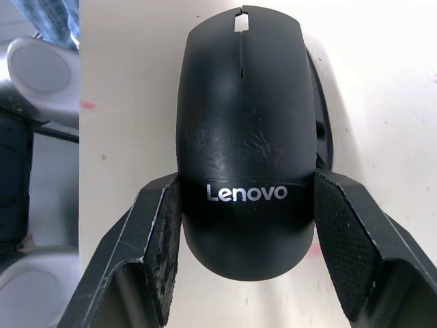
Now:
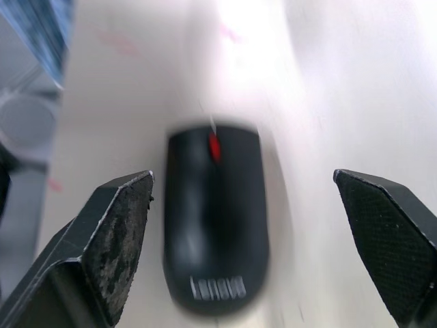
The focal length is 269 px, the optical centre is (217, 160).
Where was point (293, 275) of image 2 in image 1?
hidden
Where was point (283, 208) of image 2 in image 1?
[339, 130]
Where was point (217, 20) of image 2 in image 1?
out of view
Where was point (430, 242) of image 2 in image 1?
on the gripper
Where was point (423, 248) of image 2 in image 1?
on the gripper
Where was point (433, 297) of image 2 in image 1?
on the gripper
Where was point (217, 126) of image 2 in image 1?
moved
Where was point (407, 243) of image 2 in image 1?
on the gripper
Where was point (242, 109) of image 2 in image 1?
hidden
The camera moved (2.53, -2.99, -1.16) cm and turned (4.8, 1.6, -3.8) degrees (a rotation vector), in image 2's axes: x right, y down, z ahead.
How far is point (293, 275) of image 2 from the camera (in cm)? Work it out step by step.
In image 1: hidden, so can't triangulate
Estimated depth ≈ 15.6 cm
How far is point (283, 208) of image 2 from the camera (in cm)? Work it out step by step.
In image 1: (339, 130)
Lens distortion: small
Corrected for the turn = (339, 130) rotated by (-4.8, -1.6, 3.8) degrees = (330, 161)
Disparity in x = 330 − 283 = 47 px
Pixels from centre = 330 − 217 = 113 px
Depth = (focal length × move right − pixels from centre × move ahead) / disparity = (269 × 2.53 − 113 × (-1.16)) / 47 = (680.57 − (-131.08)) / 47 = 811.65 / 47 = 17.3 cm
